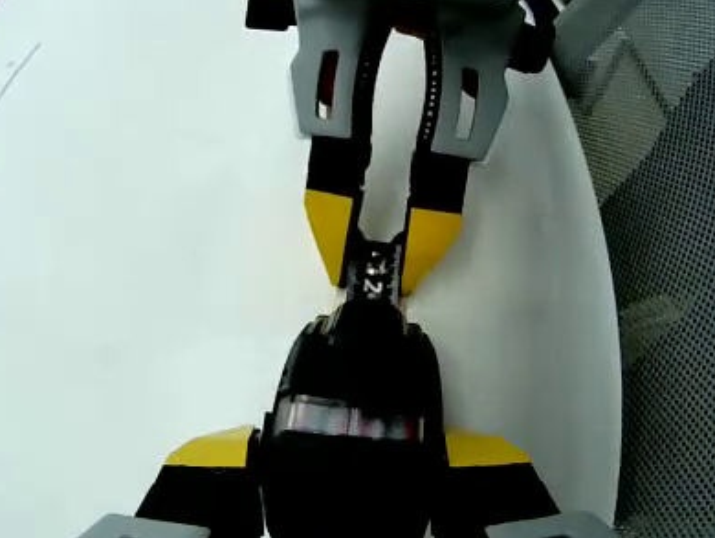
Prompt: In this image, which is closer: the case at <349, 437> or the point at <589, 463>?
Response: case at <349, 437>

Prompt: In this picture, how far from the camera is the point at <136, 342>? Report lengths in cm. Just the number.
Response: 17.4

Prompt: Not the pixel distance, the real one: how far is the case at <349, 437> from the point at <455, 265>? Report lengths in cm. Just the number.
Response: 12.6

